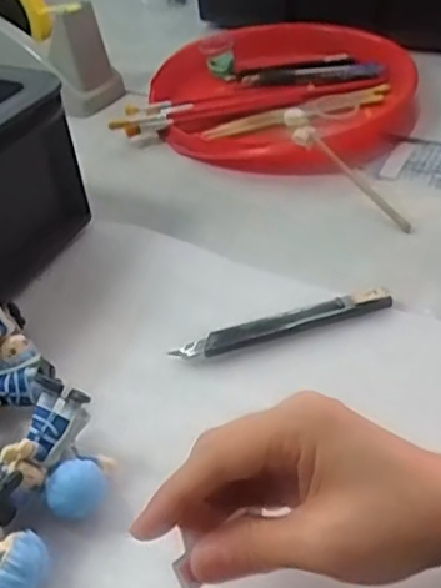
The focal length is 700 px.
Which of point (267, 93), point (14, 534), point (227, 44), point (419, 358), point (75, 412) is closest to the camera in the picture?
point (14, 534)

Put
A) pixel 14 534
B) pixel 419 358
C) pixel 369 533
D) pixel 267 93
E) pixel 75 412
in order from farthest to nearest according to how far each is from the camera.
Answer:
pixel 267 93, pixel 419 358, pixel 75 412, pixel 14 534, pixel 369 533

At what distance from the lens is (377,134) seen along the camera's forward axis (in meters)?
0.618

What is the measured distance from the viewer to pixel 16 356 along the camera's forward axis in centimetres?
41.7

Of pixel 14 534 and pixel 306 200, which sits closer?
pixel 14 534

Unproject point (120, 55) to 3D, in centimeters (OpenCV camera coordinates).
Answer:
(-13.0, -31.0, 90.1)

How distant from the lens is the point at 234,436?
26.9 cm

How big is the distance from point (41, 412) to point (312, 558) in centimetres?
16.2

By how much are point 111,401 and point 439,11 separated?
0.649m

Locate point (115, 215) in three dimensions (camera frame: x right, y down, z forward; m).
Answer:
(-0.082, -0.062, 0.551)

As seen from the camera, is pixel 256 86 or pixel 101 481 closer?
pixel 101 481

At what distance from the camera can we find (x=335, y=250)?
536mm

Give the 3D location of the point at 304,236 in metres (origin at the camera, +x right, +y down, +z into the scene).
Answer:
(0.066, -0.045, 0.552)

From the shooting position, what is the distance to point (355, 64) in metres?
0.706

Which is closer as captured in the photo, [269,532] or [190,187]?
[269,532]

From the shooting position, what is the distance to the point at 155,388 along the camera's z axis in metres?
0.415

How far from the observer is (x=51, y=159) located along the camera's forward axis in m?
0.511

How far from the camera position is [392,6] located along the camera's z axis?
0.869m

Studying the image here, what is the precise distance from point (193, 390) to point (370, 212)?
0.210 metres

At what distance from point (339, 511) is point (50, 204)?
350 mm

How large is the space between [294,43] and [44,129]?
37.9 cm

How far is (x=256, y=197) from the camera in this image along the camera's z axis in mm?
578

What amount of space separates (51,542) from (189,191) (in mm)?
323
